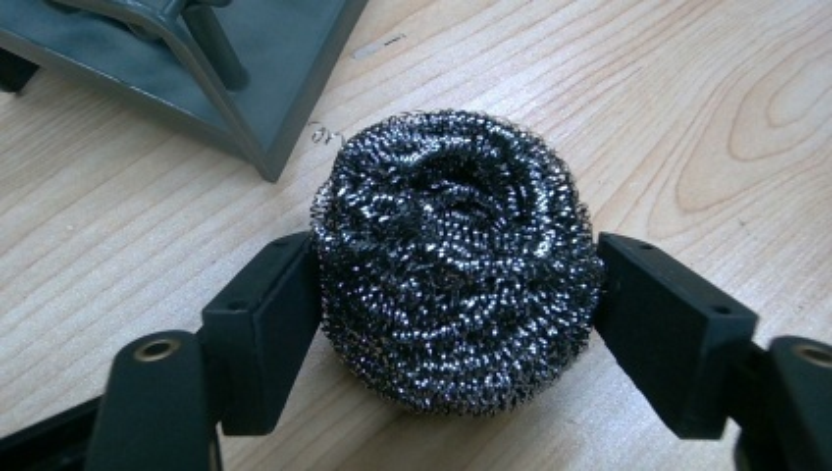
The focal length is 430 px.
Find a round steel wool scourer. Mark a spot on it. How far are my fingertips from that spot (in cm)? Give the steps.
Where the fingertips would meet: pixel (454, 260), depth ~ 11.2 cm
Round steel wool scourer: pixel (464, 267), depth ~ 7.3 cm
Forward = object depth - fingertip depth = 7.3 - 11.2 = -3.9 cm
Right of the fingertips ~ -0.2 cm
Down from the fingertips ~ -0.1 cm
Straight-line distance = sqrt(forward**2 + right**2 + down**2) = sqrt((-3.9)**2 + (-0.2)**2 + (-0.1)**2) = 3.9 cm
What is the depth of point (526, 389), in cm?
7.8
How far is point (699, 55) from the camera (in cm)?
15.6
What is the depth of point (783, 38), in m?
0.160
